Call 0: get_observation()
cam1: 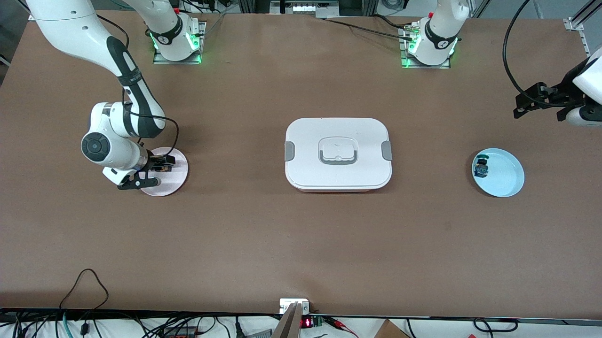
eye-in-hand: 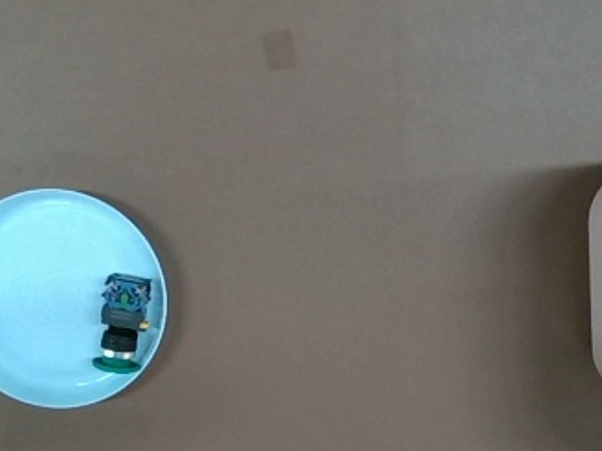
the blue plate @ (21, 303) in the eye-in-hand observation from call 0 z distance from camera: 59.3 centimetres
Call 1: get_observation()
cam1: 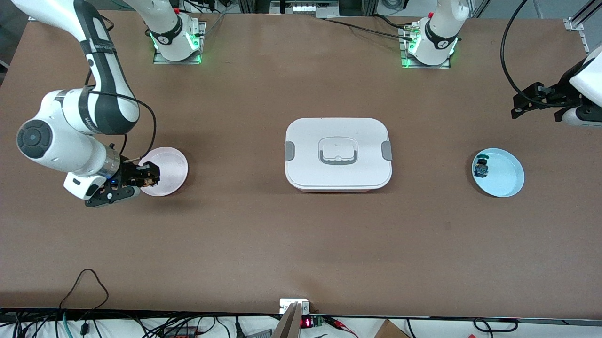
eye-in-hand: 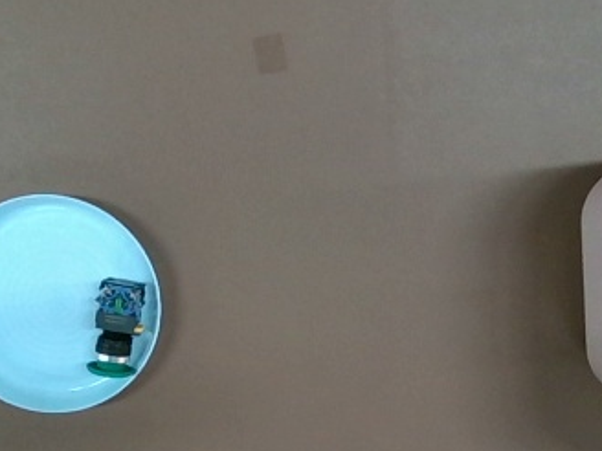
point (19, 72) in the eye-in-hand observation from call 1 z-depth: 58.0 centimetres
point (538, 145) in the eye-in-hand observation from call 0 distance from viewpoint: 59.4 centimetres
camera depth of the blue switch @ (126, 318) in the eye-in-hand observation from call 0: 56.9 centimetres
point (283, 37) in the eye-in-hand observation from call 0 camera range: 58.2 centimetres
